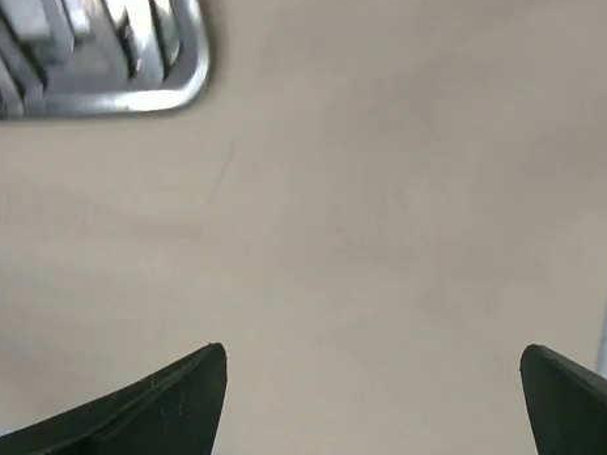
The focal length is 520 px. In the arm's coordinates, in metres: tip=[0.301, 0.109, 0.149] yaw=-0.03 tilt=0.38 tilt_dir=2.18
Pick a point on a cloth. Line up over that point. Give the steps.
Cloth: at (342, 237)
Spot straight below the gripper: (438, 185)
Error right in the image ≈ -0.053 m
Error up in the image ≈ -0.037 m
Image right, in the arm's axes = (cos(yaw), sin(yaw)) = (cos(-0.03), sin(-0.03)) = (1.000, -0.030)
Image up, in the arm's axes = (-sin(yaw), cos(yaw)) = (0.030, 1.000)
Move = error right × image right + error up × image up = -0.053 × (1.000, -0.030) + (-0.037) × (0.030, 1.000) = (-0.054, -0.035) m
Goal = tip + move = (0.301, 0.109) + (-0.054, -0.035) = (0.247, 0.074) m
Length of the move = √((-0.054)² + (-0.035)²) = 0.064 m
Lined up before moving (within 0.02 m)? 0.064 ≥ 0.02, so no
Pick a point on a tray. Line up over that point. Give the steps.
Tray: at (80, 51)
Spot straight below the gripper: (438, 185)
Error right in the image ≈ -0.185 m
Error up in the image ≈ 0.059 m
Image right, in the arm's axes = (cos(yaw), sin(yaw)) = (cos(-0.03), sin(-0.03)) = (1.000, -0.030)
Image up, in the arm's axes = (-sin(yaw), cos(yaw)) = (0.030, 1.000)
Move = error right × image right + error up × image up = -0.185 × (1.000, -0.030) + 0.059 × (0.030, 1.000) = (-0.183, 0.065) m
Goal = tip + move = (0.301, 0.109) + (-0.183, 0.065) = (0.118, 0.174) m
Length of the move = √((-0.183)² + 0.065²) = 0.194 m
Lined up before moving (within 0.02 m)? 0.194 ≥ 0.02, so no
